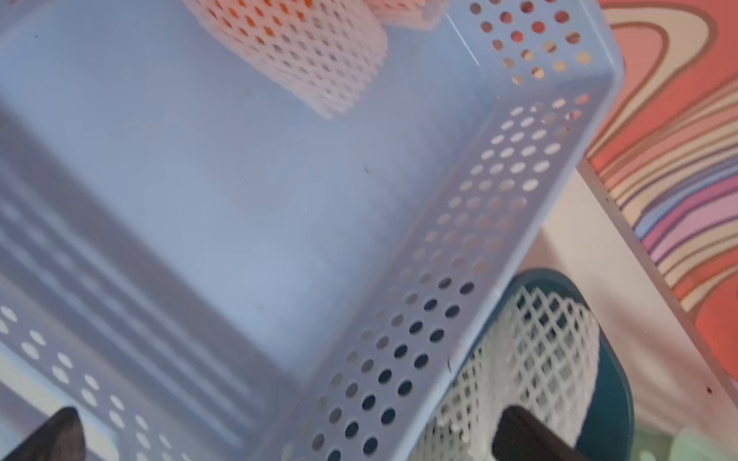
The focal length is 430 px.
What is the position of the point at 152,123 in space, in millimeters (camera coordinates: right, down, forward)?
(-113, -52, 202)

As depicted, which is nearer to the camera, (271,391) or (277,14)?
(277,14)

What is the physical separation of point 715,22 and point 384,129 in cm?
22.4

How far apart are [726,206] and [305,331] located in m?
0.385

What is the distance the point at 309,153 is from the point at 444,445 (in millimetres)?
168

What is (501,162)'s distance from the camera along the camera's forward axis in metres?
0.294

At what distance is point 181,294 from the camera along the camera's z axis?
215mm

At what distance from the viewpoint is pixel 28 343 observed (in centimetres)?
15.2

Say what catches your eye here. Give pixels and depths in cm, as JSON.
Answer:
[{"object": "blue basket", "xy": [205, 181], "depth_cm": 21.9}]

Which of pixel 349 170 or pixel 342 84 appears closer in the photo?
pixel 342 84

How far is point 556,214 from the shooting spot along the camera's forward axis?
399 mm

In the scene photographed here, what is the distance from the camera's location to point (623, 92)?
15.16 inches

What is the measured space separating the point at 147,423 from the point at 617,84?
12.66 inches

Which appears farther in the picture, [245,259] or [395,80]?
[395,80]

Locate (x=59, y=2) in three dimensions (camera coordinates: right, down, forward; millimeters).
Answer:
(-149, -103, 173)

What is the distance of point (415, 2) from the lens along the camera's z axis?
0.232 meters

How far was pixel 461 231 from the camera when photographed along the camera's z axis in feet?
0.891

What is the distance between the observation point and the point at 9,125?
0.165m
